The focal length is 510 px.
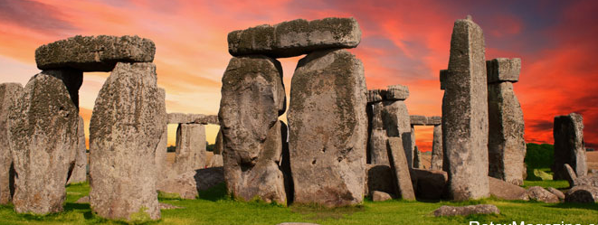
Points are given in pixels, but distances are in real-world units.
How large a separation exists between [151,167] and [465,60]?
26.6 feet

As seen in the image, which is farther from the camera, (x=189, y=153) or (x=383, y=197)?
(x=189, y=153)

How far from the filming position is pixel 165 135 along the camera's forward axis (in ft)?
60.6

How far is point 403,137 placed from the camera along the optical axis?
2132 centimetres

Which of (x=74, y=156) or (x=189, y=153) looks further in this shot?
(x=189, y=153)

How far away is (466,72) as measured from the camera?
501 inches

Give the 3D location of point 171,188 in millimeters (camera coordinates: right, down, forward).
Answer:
(-3562, 2121, 14198)

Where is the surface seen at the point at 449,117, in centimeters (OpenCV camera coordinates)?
(380, 11, 1293)

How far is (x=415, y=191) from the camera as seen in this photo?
47.5ft

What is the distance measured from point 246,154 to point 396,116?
975cm

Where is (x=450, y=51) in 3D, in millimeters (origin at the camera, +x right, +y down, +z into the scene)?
(3910, -1583, 13128)

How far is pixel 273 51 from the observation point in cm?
1313

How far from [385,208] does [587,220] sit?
4.11m

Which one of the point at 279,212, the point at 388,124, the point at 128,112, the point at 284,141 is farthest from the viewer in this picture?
the point at 388,124

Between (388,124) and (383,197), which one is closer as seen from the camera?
(383,197)

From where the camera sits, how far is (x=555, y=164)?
67.9 ft

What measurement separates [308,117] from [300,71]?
120 cm

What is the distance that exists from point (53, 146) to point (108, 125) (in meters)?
1.82

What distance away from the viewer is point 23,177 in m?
9.74

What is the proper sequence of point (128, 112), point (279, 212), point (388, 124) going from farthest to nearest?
point (388, 124) > point (279, 212) > point (128, 112)

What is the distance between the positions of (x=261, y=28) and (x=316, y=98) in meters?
2.41

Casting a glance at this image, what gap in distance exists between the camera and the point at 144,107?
887 cm

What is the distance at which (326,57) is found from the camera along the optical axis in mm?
12556
